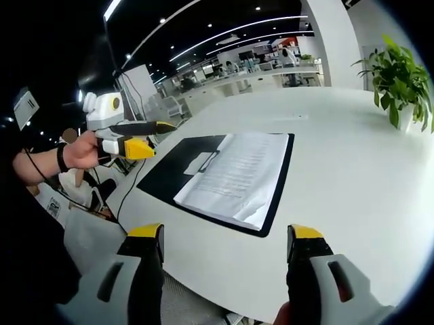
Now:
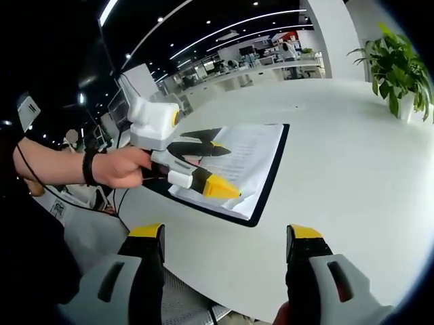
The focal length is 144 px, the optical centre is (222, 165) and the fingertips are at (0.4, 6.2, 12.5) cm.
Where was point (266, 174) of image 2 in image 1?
[274, 184]
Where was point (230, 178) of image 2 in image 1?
[239, 188]
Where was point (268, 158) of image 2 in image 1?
[276, 168]
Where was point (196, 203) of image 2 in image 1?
[205, 213]
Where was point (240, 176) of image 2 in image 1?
[250, 186]
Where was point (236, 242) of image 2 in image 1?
[245, 251]
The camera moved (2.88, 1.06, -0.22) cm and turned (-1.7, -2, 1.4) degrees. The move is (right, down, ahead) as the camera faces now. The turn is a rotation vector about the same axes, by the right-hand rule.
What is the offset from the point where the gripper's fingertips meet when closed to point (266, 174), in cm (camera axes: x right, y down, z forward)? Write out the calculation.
Same point in image 1: (274, 184)
Lens distortion: too large to triangulate
Depth by eye ≈ 26.9 cm
Right of the camera ≈ 8.5 cm
Down from the camera ≈ 1.7 cm
From the fingertips = (right, down, depth) - fingertips = (8.5, 1.7, 26.9) - (0.4, 6.2, 12.5) = (8.1, -4.5, 14.4) cm
Would the fingertips close on that exact spot? no
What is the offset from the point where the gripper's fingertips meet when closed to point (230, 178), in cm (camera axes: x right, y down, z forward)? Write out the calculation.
Same point in image 1: (239, 188)
Lens distortion: small
With the camera's turn undone = (239, 188) rotated by (1.7, 2, -1.4) degrees = (245, 183)
Shift in x = 245 - 230 = 15 px
Pixels from centre = 245 - 222 = 23 px
Depth = (focal length × move right - pixels from centre × move ahead) / shift = (144 × 2.88 - 23 × (-0.22)) / 15 = (414.72 - (-5.06)) / 15 = 419.78 / 15 = 28.0 cm
Right of the camera = (x - centre x) × depth / focal length = (230 - 222) × 28.0 / 144 = 1.6 cm
Down from the camera = (y - centre y) × depth / focal length = (178 - 165) × 28.0 / 144 = 2.5 cm
From the fingertips = (right, down, depth) - fingertips = (1.6, 2.5, 28.0) - (0.4, 6.2, 12.5) = (1.2, -3.7, 15.5) cm
Would the fingertips close on that exact spot? no
